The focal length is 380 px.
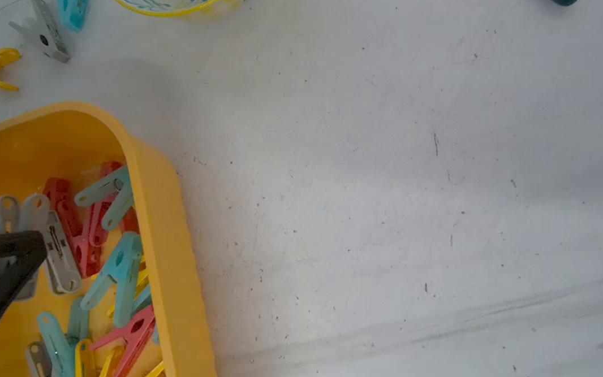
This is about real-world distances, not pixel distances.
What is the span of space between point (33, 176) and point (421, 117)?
277mm

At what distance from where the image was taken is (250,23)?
28.7 cm

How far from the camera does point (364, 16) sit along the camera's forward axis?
0.863ft

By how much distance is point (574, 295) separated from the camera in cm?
20.7

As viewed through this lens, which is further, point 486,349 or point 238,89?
point 238,89

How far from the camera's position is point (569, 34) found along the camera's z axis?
22.4cm

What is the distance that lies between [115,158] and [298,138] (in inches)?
5.41

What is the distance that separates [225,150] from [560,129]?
0.222 m

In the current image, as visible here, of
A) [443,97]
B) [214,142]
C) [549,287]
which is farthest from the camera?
[214,142]

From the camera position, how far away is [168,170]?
0.262 m

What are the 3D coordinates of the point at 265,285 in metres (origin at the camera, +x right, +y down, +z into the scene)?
(-0.023, 0.061, 0.260)

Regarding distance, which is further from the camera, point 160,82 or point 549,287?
point 160,82

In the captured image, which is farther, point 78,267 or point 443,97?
point 78,267

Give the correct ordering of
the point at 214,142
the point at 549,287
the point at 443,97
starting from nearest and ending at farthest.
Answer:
the point at 549,287 < the point at 443,97 < the point at 214,142

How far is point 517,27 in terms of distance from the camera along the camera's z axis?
0.233 metres

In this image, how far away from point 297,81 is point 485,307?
0.186 meters

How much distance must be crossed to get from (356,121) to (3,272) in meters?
0.203

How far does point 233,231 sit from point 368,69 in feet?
0.457

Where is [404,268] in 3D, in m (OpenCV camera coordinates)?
(0.066, 0.048, 0.236)

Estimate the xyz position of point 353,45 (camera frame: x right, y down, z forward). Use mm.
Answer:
(38, -93, 263)

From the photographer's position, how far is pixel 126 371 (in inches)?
10.80

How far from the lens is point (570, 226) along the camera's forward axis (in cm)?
21.2

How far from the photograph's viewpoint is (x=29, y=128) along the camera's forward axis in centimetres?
25.4
